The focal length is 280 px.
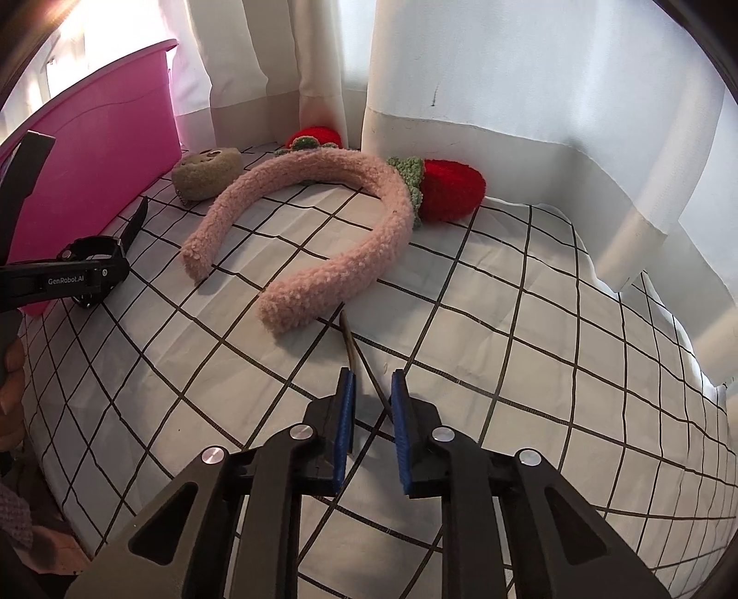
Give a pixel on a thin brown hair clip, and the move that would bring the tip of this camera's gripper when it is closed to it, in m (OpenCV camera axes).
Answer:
(357, 357), offset (-0.007, -0.015, 0.012)

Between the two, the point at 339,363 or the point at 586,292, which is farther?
the point at 586,292

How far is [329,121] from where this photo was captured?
23.4 cm

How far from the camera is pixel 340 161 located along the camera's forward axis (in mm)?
205

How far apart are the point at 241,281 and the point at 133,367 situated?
9.3 centimetres

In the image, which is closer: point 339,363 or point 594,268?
point 339,363

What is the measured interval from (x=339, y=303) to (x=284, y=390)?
54mm

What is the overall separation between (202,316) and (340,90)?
0.231 m

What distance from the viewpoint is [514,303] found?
0.526 feet

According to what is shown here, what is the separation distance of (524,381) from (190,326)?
0.631 ft

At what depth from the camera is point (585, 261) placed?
186mm

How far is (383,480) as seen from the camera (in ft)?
0.353

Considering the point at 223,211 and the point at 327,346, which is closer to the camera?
the point at 327,346

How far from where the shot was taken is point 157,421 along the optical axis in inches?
4.47

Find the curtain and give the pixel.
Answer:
(507, 69)

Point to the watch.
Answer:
(92, 251)

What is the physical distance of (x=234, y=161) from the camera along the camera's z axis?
8.19 inches

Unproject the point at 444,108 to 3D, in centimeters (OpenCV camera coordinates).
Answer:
(5.1, -14.2, 15.2)

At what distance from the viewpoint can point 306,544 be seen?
0.294ft

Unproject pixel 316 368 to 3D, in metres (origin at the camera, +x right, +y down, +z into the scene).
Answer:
(-0.027, 0.027, 0.137)
